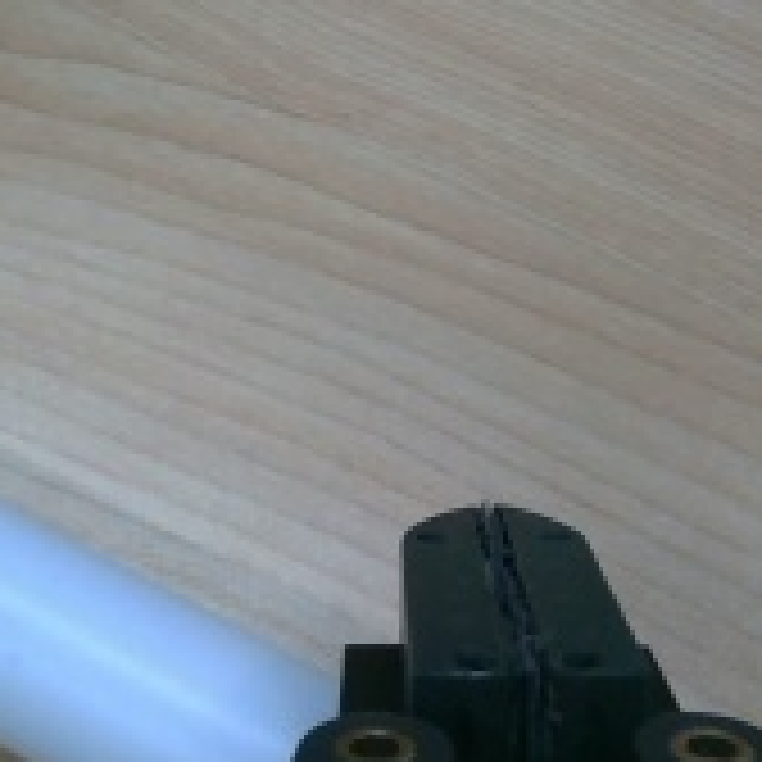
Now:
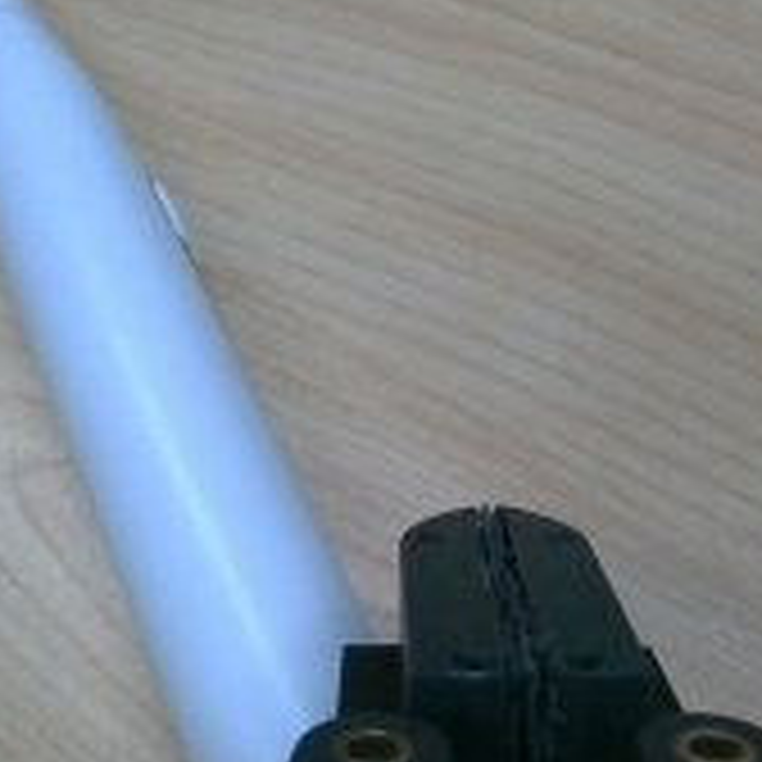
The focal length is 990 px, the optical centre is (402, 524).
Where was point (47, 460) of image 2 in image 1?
out of view
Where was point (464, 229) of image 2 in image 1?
[239, 437]
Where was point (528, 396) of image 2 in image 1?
[295, 638]
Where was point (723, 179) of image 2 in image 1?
[522, 373]
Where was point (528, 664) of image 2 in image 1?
on the gripper
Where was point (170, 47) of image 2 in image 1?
out of view
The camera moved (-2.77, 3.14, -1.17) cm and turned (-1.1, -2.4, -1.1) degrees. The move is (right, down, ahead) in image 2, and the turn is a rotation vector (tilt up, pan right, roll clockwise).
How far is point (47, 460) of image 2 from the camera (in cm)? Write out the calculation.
In image 1: out of view, so can't triangulate
Depth by eye ≈ 14.1 cm
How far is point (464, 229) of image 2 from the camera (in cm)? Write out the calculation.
In image 1: (239, 437)
Lens distortion: small
Corrected for the turn = (239, 437) rotated by (1.1, 2.4, 1.1) degrees = (283, 416)
Disparity in y = 416 - 229 = 187 px
Pixels from centre = 416 - 524 = -108 px
Depth = (focal length * move down - pixels from centre * move ahead) / disparity = (990 * 3.14 - (-108) * (-1.17)) / 187 = (3108.6 - 126.36) / 187 = 2982.24 / 187 = 15.9 cm
